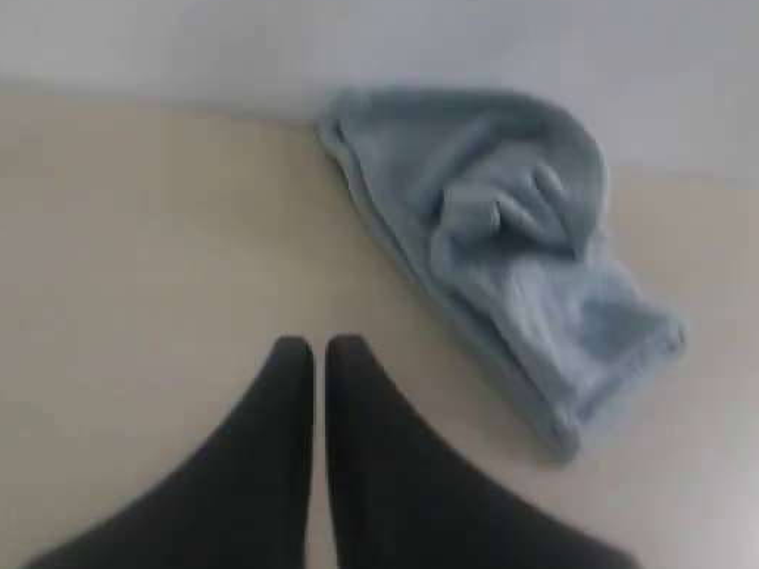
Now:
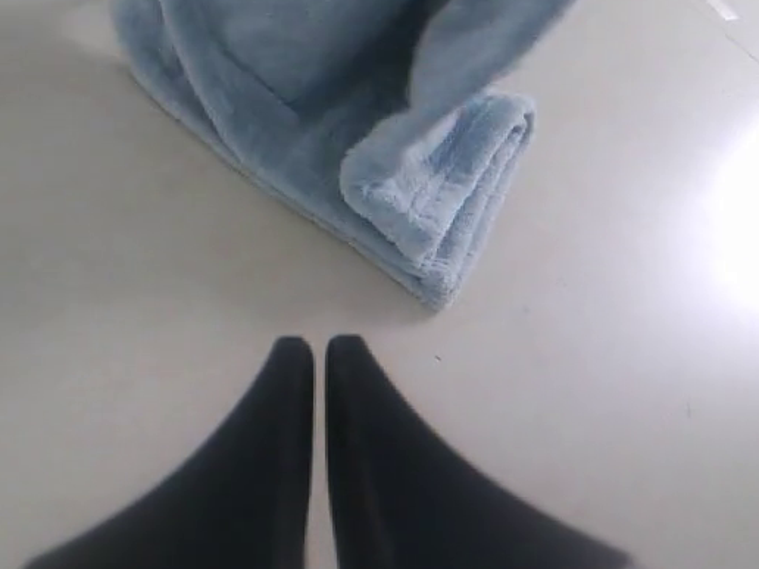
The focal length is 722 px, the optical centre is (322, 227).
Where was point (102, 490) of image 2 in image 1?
hidden
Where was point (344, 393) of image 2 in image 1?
on the gripper
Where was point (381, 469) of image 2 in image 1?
on the gripper
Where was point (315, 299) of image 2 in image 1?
[465, 418]
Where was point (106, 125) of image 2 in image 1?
[332, 235]
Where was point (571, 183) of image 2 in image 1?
[706, 401]
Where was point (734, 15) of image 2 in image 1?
out of view
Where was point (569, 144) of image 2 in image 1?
[709, 369]
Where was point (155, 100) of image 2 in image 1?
[369, 228]
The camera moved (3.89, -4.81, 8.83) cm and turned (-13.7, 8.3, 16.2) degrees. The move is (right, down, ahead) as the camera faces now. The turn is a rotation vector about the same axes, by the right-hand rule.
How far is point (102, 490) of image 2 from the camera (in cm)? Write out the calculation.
In image 1: hidden, so can't triangulate
Depth ≈ 28.6 cm
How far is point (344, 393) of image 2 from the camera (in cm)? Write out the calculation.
In image 1: it moves with the camera, so can't triangulate
Depth ≈ 9.5 cm
